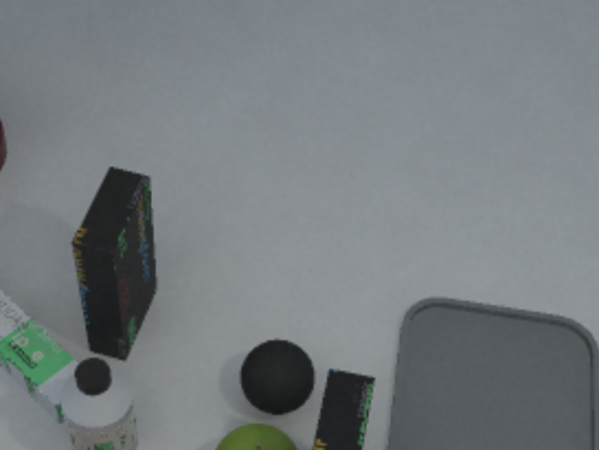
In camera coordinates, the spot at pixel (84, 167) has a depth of 121.6 cm.
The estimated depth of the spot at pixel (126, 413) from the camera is 92.7 cm.
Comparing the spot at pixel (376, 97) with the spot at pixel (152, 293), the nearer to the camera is the spot at pixel (152, 293).
